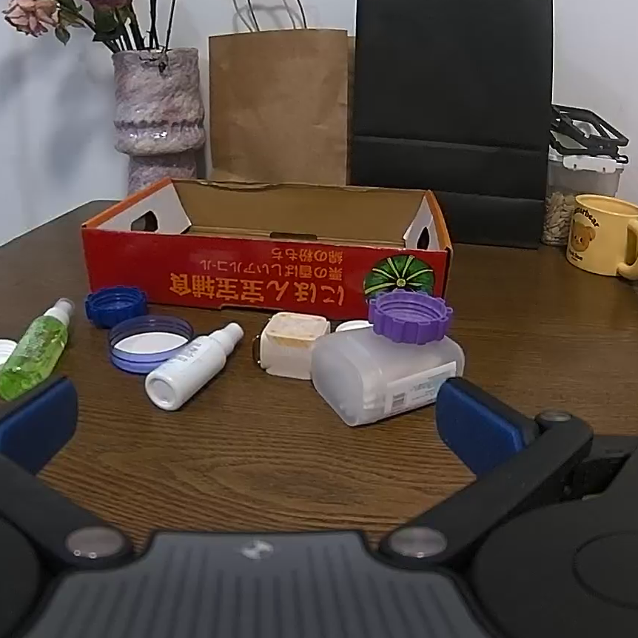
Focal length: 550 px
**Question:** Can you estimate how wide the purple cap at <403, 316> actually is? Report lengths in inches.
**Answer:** 2.1

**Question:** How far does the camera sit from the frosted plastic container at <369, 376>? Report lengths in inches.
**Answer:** 12.5

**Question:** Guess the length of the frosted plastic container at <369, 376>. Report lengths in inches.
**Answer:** 4.0

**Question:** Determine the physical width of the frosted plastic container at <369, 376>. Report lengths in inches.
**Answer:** 2.0

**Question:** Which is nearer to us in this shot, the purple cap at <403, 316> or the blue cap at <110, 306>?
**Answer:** purple cap

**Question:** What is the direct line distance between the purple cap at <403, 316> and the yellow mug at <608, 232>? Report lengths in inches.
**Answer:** 15.1

